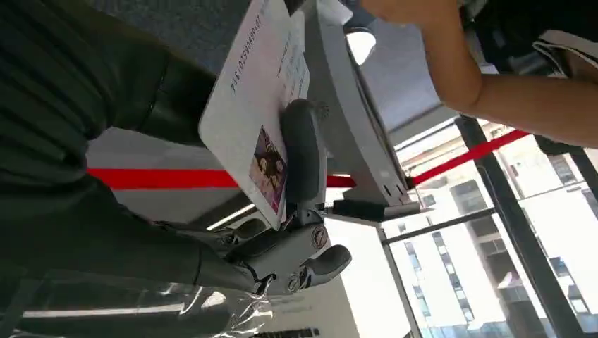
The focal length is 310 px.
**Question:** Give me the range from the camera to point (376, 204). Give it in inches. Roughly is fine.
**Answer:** 41 inches

